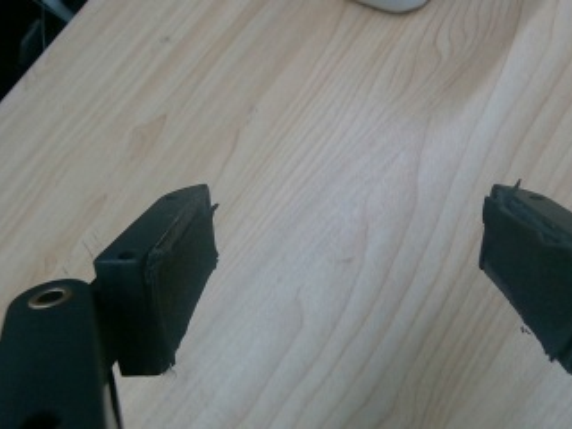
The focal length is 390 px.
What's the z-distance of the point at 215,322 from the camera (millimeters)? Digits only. 206
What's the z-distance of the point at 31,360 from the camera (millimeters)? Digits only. 58
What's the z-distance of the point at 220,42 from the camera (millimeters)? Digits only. 278
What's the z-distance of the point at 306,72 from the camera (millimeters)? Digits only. 236
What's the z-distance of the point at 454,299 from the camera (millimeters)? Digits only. 161
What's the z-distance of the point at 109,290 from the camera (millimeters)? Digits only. 71
